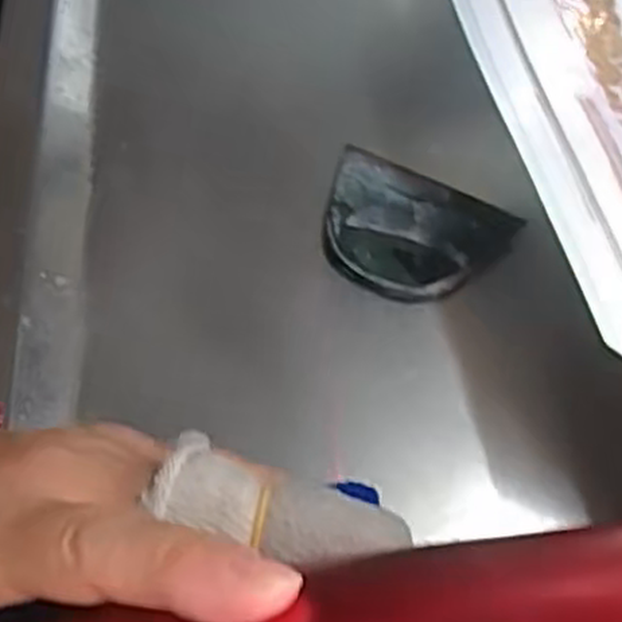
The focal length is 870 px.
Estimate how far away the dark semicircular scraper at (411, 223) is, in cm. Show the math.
Endpoints: (333, 176), (508, 252)
Real size: about 7.9 cm
Apparent size = sqrt((508 - 333)^2 + (252 - 176)^2) = 191 px
Depth = focal length * real size / apparent size = 870 * 7.9 / 191 = 36.0 cm
